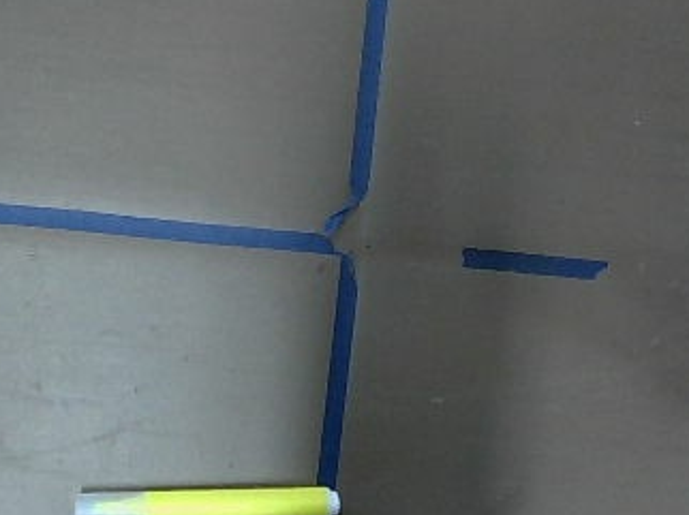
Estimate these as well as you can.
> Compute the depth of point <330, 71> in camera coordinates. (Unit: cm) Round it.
Approx. 49 centimetres.
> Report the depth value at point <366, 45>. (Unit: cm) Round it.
Approx. 49 centimetres.
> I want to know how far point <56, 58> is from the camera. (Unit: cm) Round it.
Approx. 48 centimetres.
